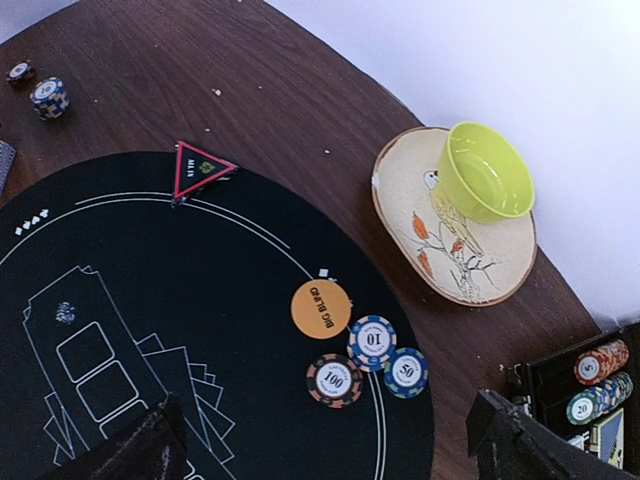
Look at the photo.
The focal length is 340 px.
how much left or right till im lined up with the red triangle marker
Answer in cm. A rough figure will do.
left 11
How far do I shift left or right to line up with the green bowl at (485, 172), in cm? A rough figure will do.
right 18
Could you estimate how far the orange disc is from the fingertips of the gripper, in cm? A rough figure will do. Leave out the unit.
17
Should you shift left or right to be lined up with the plate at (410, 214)?
right
Teleop check — nudging the hand 50 cm forward, would it still be short of the green bowl?
no
How much approach distance remains between the fingertips and the plate, in cm? A rough figure will do. Leave out the unit.
24
My hand camera: how far up or down to the red triangle marker from my aim, in cm? A rough figure will do.
up 3
